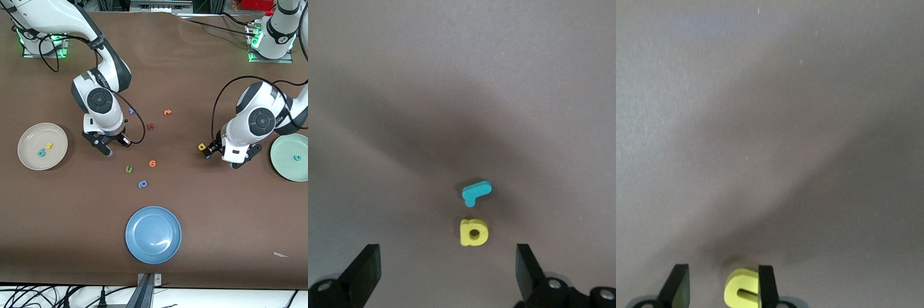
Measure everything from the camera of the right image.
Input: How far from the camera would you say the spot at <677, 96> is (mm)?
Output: Approx. 169mm
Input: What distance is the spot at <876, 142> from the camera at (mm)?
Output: Approx. 183mm
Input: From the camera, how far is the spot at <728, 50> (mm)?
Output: Approx. 169mm
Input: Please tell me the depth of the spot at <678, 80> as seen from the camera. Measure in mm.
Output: Approx. 168mm
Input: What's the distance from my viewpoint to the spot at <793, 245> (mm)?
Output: Approx. 187mm
